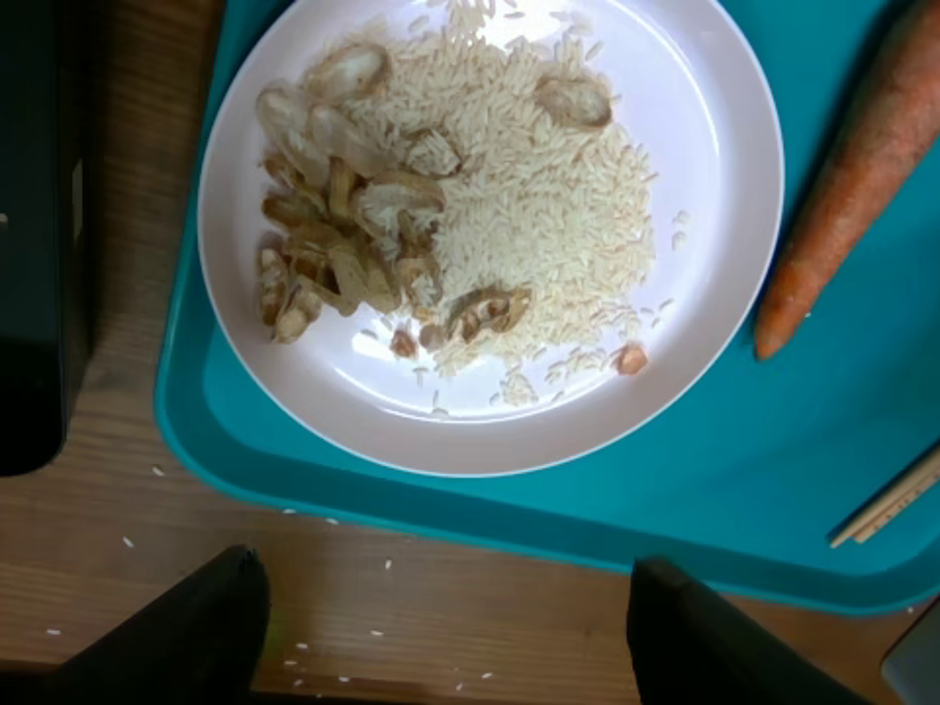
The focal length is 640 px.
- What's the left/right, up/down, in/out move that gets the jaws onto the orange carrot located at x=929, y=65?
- right: 5.5 inches; up: 2.6 inches; forward: 5.1 inches
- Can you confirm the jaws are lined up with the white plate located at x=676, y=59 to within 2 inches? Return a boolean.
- false
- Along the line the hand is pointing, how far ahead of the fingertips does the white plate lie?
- 5.5 inches
